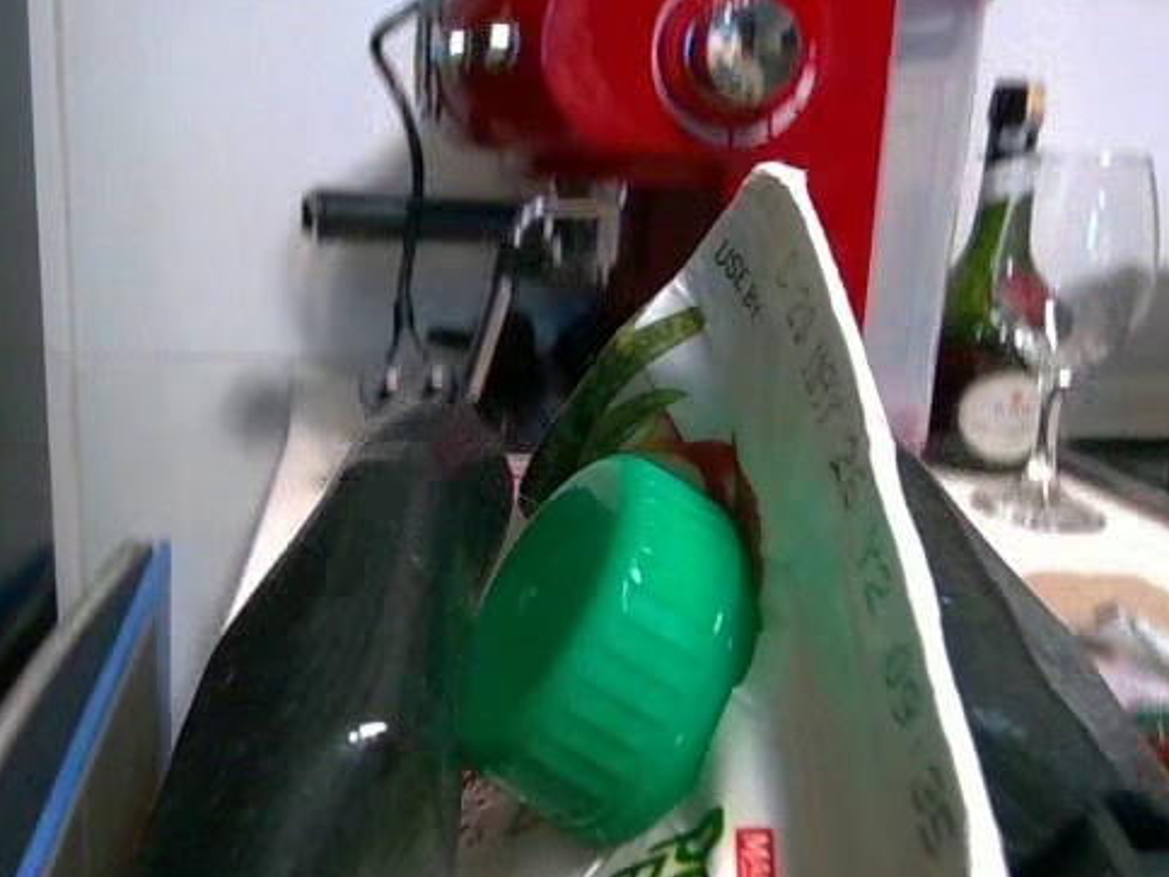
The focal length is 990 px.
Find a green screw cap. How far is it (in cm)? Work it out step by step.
Location: (609, 648)
Opposite edges: (526, 803), (700, 491)
Span in pixels = sqrt((700 - 526)^2 + (803 - 491)^2) = 357 px
Real span ≈ 2.8 cm
Distance = focal length * real span / span in pixels = 990 * 2.8 / 357 = 7.8 cm
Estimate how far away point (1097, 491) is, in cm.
57.8
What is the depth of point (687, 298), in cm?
10.1
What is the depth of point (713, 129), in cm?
42.6
